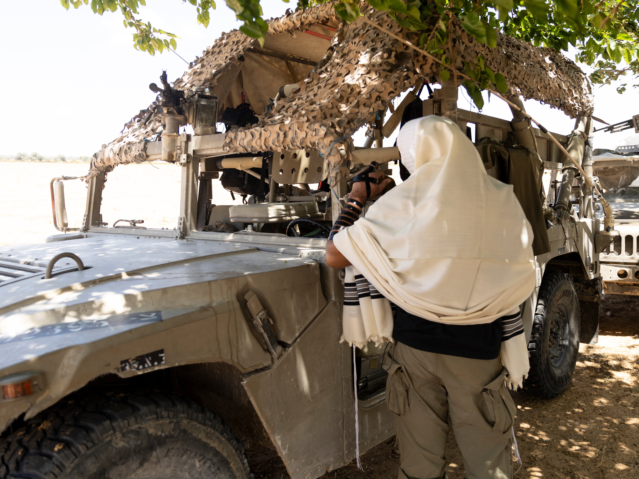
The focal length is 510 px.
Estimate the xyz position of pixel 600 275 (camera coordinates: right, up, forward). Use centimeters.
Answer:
(248, -32, 458)

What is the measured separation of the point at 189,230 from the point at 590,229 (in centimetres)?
329

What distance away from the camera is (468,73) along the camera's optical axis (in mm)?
2688

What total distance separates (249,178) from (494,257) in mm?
2425

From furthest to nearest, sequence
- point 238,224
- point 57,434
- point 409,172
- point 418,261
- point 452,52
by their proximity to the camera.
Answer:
point 238,224 > point 452,52 > point 409,172 > point 418,261 > point 57,434

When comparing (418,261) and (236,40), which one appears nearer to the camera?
(418,261)

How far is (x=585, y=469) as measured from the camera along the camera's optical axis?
304 cm

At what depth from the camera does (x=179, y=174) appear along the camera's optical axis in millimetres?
3052

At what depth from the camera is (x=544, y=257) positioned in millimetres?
3382

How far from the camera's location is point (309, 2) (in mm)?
3589

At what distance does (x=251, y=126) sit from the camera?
2.75 metres

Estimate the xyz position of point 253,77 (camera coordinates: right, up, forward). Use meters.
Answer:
(-0.54, 1.31, 4.14)

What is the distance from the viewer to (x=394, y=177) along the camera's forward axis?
330 centimetres

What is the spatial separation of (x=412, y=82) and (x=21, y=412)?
7.08 ft

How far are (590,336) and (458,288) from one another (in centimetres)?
360

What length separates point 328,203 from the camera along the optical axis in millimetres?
2886

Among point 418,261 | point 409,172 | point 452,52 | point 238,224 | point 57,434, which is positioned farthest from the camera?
point 238,224

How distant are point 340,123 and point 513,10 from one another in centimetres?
164

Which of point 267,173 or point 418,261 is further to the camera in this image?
point 267,173

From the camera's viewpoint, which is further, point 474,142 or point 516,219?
point 474,142

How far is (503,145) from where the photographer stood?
3147 mm

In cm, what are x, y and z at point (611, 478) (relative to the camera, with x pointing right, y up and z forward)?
(166, -136, 296)

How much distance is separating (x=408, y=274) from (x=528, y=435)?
2308mm
